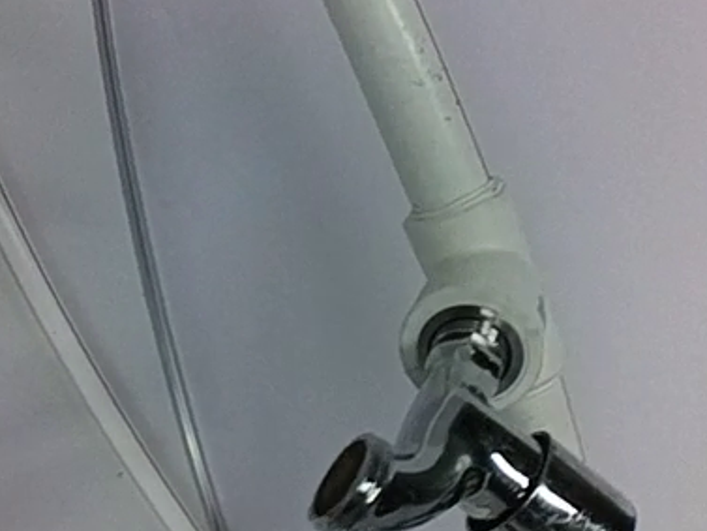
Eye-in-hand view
In this image, the depth of the spot at pixel (351,256) is roughly 0.613m.
Relative to the camera, the spot at pixel (233,528) is deeper than the socket at (475,334) by 0.494m.
Checking the silver faucet at (494,488) against the spot at pixel (152,254), the one with less depth is the silver faucet at (494,488).
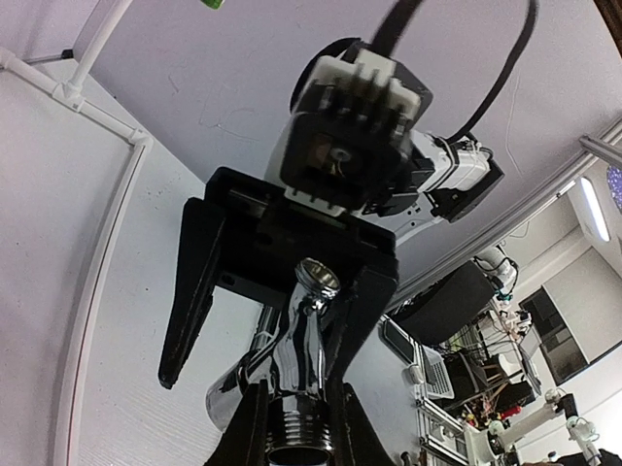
In this image, the depth of the spot at pixel (520,251) is roughly 4.956m.
Relative to the camera, the spot at pixel (532,375) is deeper than the spot at pixel (341,140) by 1.799m.
Checking the spot at pixel (580,259) against the spot at pixel (146,383), the one with less depth is the spot at pixel (146,383).
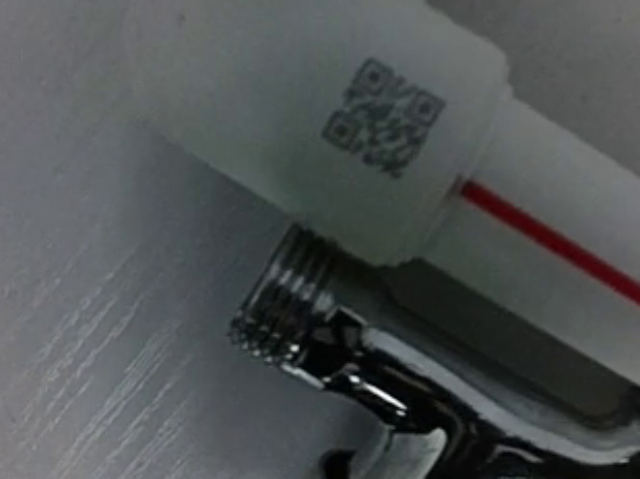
In this image, the depth of the shiny silver faucet at (469,434) is roughly 0.100m.
Checking the spot at pixel (374,475) against the spot at pixel (329,168), the one with less depth is the spot at pixel (329,168).
